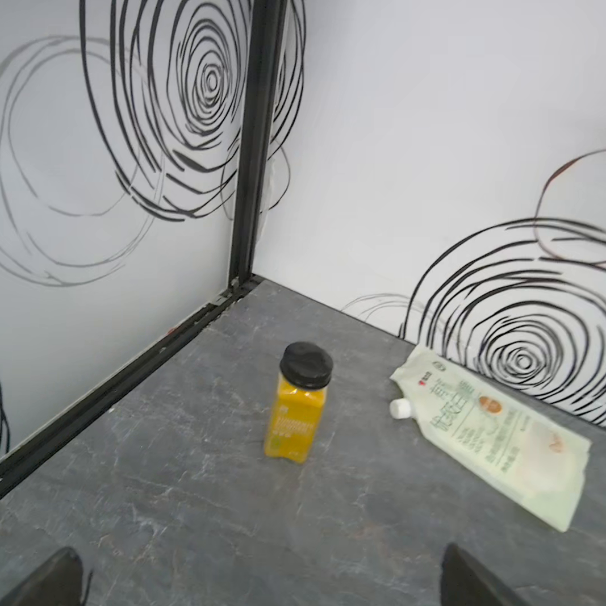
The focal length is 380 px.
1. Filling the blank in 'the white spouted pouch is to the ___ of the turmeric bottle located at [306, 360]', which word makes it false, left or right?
left
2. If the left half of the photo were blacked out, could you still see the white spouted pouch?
yes
